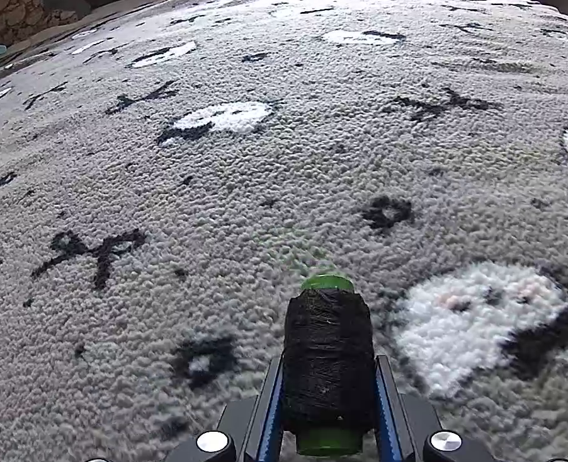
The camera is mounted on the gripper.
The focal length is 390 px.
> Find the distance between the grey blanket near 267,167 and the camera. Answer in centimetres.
approx. 24.1 centimeters
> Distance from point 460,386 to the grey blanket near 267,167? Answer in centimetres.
approx. 16.8 centimeters
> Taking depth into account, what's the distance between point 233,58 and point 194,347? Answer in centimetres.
approx. 34.4 centimeters
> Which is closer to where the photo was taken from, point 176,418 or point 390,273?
point 176,418
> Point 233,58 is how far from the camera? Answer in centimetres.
approx. 40.0 centimeters
